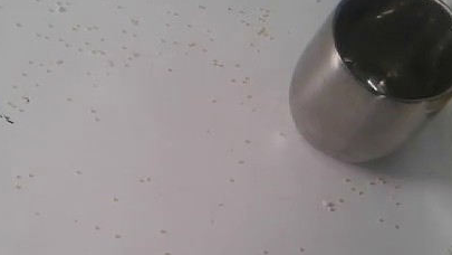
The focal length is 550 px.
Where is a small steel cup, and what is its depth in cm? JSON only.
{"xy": [386, 60], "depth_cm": 29.6}
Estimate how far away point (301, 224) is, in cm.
29.4
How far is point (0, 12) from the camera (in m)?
0.326
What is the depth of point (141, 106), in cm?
31.2
